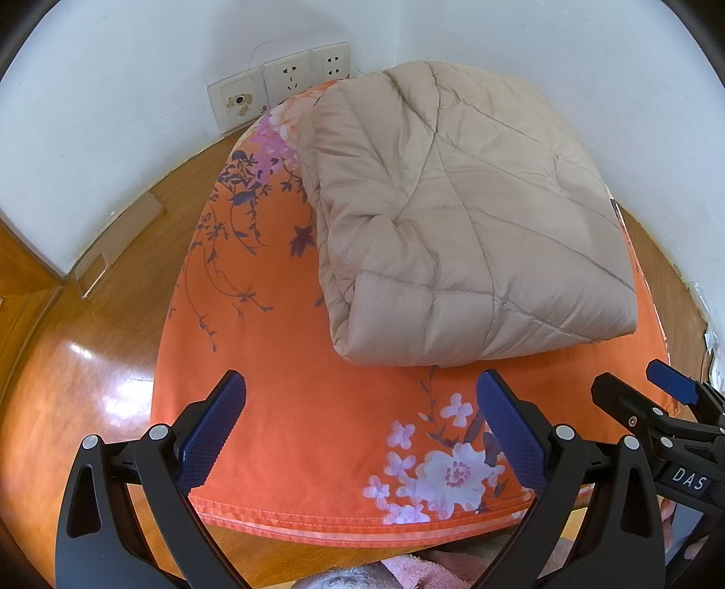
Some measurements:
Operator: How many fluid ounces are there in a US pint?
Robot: 16 fluid ounces
Operator: Distance, the orange floral cloth at x=295, y=431 to point x=285, y=475, in cm?
Robot: Measured in 3D, the distance from the orange floral cloth at x=295, y=431 to point x=285, y=475 is 3.3 cm.
Operator: The orange floral cloth at x=295, y=431 is how far from the camera, in cm?
Robot: The orange floral cloth at x=295, y=431 sits 16.8 cm from the camera.
Operator: If you measured from the camera, would point x=257, y=450 or point x=177, y=256 be closer?
Robot: Of point x=257, y=450 and point x=177, y=256, the camera is closer to point x=257, y=450.
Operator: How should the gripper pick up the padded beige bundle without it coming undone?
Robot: Grip it gently through all its layers and lift slowly, keeping it level.
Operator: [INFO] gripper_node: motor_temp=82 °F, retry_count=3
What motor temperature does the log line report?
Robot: The log line reports a motor temperature of 82 °F.
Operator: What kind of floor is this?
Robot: Shiny brown wood-look floor
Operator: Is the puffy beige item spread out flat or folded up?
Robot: Folded up
